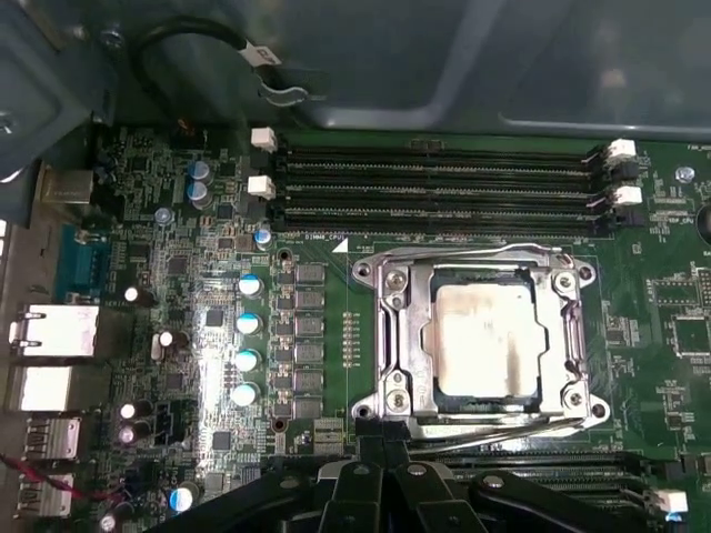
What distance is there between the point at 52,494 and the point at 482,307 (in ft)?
0.546

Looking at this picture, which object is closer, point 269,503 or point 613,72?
point 269,503

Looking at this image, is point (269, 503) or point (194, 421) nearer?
point (269, 503)

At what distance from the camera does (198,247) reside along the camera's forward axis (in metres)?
0.181

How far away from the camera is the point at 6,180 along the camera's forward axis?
0.137m

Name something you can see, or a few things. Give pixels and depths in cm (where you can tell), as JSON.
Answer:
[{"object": "cpu", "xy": [487, 337], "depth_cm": 17.2}, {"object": "wire lever", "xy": [512, 431]}, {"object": "motherboard", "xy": [177, 278], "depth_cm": 17.8}]

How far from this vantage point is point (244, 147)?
0.192 meters

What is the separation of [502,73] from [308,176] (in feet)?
0.278

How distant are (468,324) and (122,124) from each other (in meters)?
0.170

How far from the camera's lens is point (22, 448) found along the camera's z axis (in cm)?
14.7

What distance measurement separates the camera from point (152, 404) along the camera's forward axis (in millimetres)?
167

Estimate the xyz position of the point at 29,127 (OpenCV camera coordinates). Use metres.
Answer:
(-0.092, -0.041, 0.123)

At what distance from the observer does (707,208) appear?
195 mm

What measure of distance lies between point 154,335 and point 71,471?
52mm

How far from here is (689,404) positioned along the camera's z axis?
180mm

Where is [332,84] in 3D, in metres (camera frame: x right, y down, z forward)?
(-0.009, -0.073, 0.171)

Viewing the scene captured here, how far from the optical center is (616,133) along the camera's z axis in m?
0.197

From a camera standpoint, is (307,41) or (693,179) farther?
(693,179)
